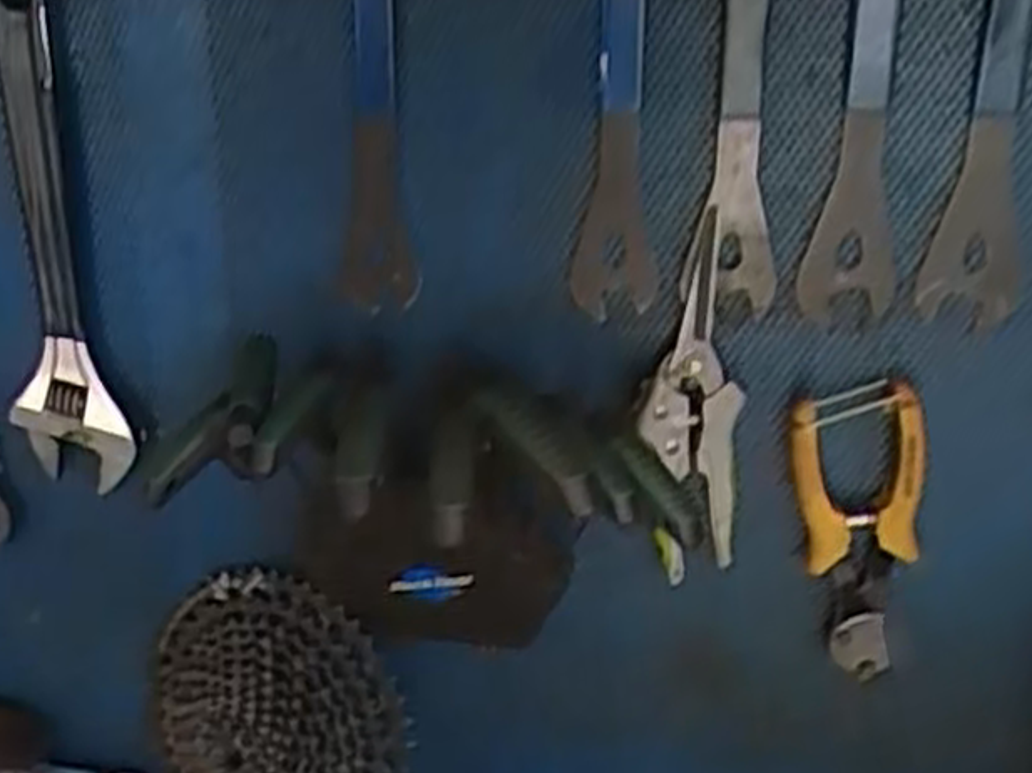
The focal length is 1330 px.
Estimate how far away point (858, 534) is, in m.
0.673
